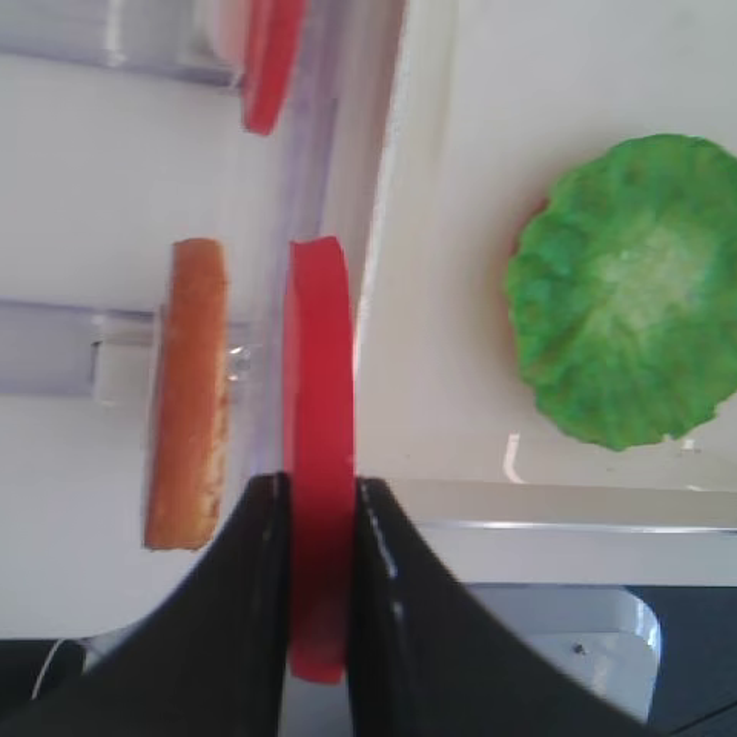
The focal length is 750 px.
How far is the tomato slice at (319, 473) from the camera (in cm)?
11.0
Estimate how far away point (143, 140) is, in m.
0.270
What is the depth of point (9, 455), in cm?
27.6
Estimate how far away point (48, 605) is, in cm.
28.8
